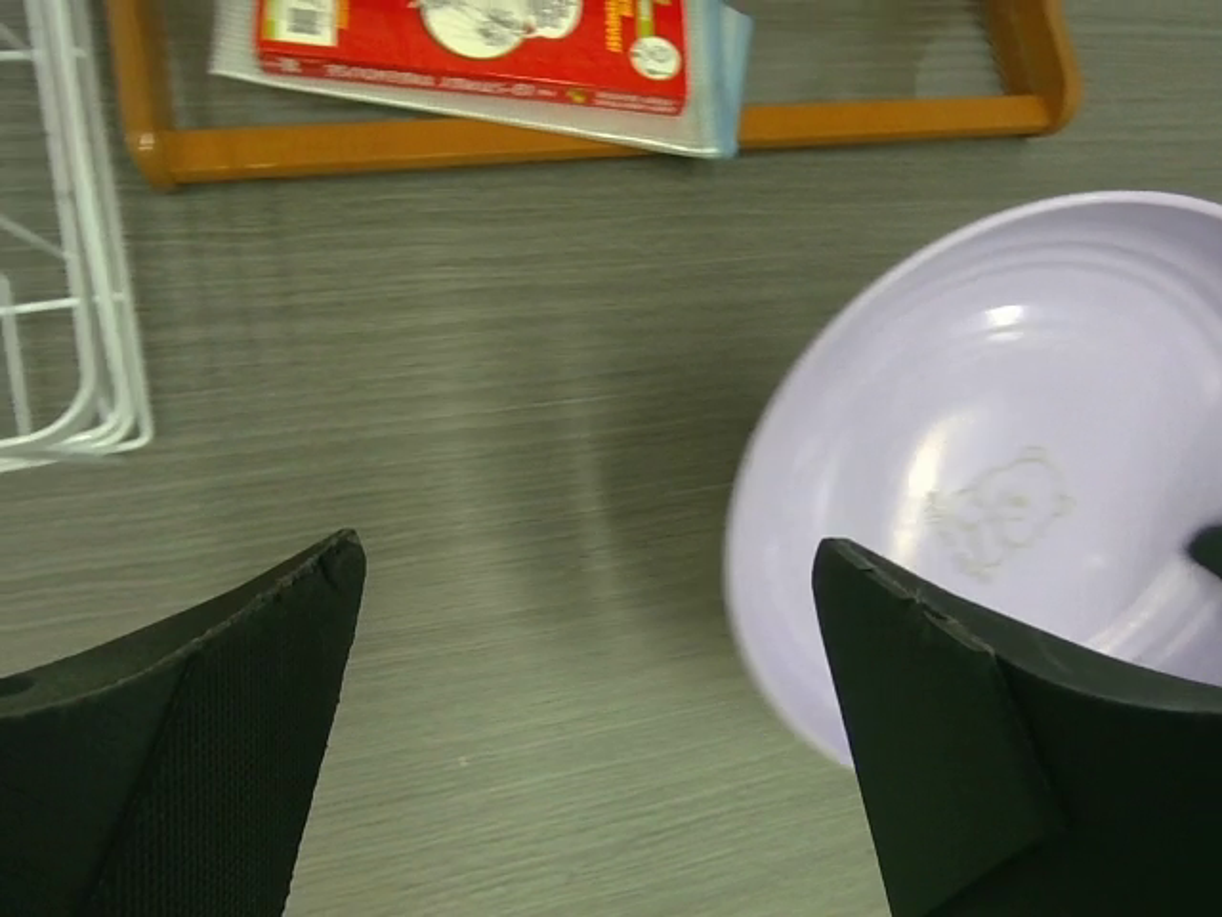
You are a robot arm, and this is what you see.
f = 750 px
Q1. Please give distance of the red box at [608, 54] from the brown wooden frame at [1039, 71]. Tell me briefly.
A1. Looks like 26.5 cm.

